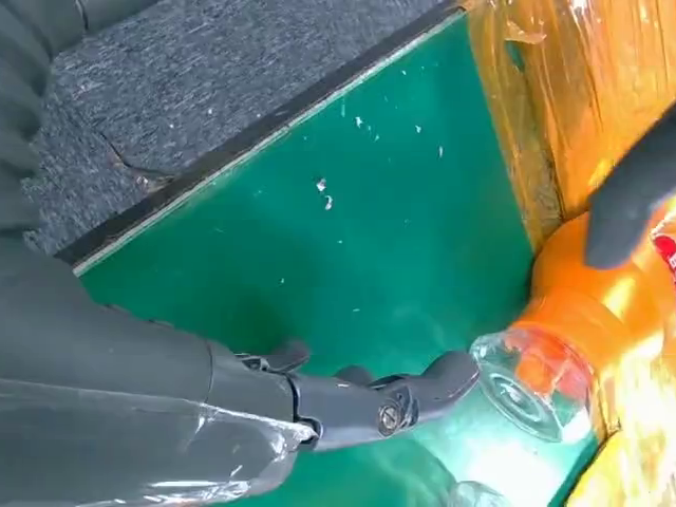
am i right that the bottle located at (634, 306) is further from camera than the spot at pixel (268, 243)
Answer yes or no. yes
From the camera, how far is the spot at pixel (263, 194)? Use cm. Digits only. 16.5
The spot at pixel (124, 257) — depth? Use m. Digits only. 0.144
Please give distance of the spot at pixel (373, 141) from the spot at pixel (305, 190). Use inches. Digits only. 1.4
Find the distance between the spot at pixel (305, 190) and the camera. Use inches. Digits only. 6.9
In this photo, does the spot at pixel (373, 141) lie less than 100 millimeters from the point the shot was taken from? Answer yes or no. no
